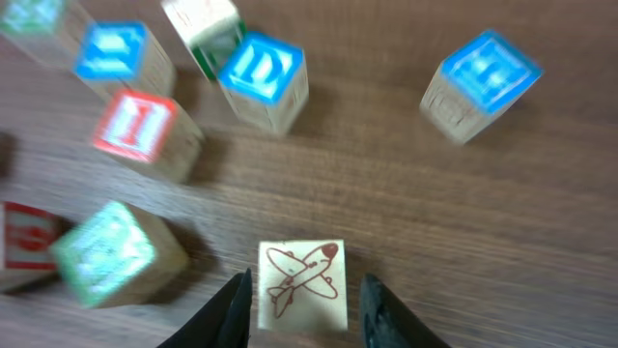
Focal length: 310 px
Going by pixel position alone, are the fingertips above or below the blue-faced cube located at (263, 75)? Below.
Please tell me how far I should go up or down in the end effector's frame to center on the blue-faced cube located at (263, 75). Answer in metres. Up by 0.053 m.
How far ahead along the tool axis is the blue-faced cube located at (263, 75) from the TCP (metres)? About 0.070 m.
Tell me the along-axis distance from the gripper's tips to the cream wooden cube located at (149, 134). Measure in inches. About 2.1 in.
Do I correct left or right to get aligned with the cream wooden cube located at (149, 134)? Left.
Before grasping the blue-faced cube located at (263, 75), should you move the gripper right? No.
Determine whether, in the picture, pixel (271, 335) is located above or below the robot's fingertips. Below.
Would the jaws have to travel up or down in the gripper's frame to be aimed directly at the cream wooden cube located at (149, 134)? Up.
